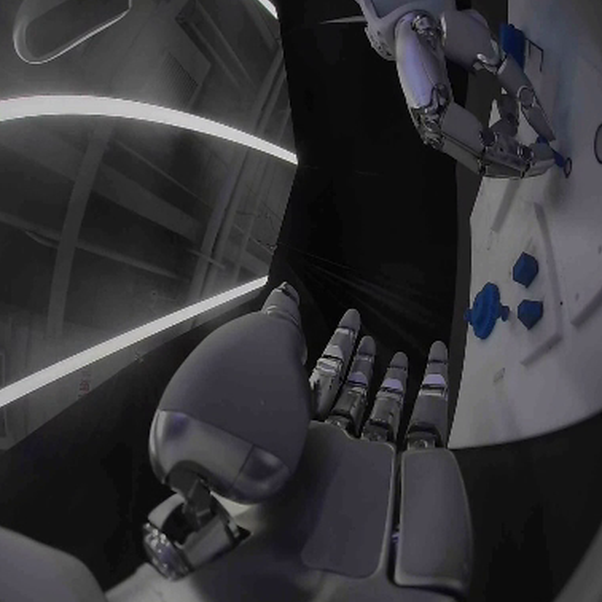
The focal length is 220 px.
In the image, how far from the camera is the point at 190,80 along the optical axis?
160.7 cm

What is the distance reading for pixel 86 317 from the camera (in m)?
1.472

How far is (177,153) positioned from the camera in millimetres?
1774

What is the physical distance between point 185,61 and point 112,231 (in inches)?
61.94

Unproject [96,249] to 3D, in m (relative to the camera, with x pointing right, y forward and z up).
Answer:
(-1.870, 1.403, 0.374)

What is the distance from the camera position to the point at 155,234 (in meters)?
1.865

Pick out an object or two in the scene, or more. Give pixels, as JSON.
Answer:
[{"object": "board", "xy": [598, 276]}]

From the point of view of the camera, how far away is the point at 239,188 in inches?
91.57

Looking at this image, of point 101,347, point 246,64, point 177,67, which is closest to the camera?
point 101,347

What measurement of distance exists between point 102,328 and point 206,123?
1915 millimetres

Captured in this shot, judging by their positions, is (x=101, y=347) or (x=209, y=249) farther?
(x=209, y=249)

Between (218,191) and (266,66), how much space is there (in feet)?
5.280

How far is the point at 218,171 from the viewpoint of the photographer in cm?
220.1

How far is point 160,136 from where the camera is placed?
157.1cm

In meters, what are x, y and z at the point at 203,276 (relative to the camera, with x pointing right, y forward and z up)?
(-1.156, 2.382, 0.233)

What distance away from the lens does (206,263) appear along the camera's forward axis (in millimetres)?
2368

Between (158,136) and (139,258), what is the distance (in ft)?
3.323

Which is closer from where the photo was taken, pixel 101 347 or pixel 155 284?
pixel 101 347
